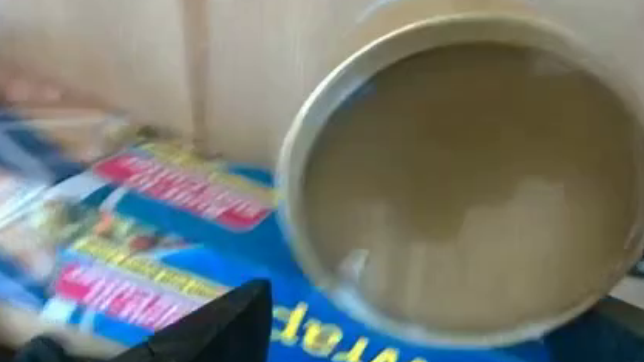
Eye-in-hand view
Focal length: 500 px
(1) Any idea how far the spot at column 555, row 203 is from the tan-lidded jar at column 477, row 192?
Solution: The spot at column 555, row 203 and the tan-lidded jar at column 477, row 192 sit about 1.3 cm from each other.
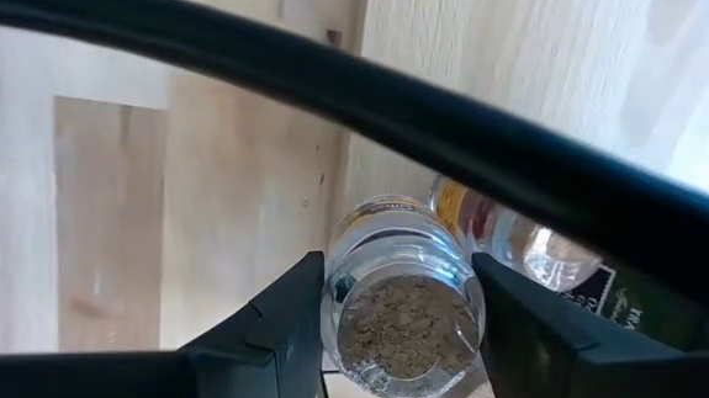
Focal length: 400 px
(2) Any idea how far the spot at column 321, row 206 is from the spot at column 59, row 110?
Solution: The spot at column 321, row 206 and the spot at column 59, row 110 sit about 12.1 cm from each other.
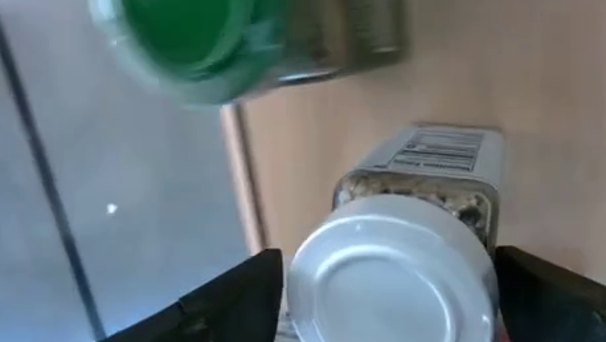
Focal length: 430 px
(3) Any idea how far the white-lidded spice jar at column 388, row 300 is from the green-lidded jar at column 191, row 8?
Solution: The white-lidded spice jar at column 388, row 300 and the green-lidded jar at column 191, row 8 sit about 6.5 cm from each other.
